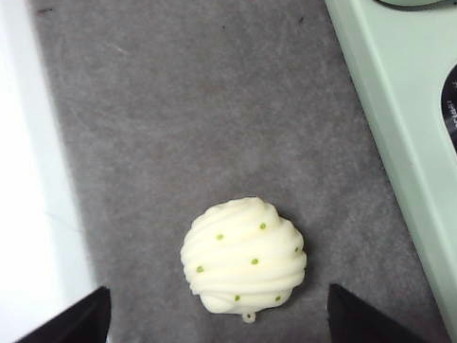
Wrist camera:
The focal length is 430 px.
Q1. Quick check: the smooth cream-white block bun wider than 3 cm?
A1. yes

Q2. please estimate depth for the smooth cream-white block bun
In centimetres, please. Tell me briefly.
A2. 18.5 cm from the camera.

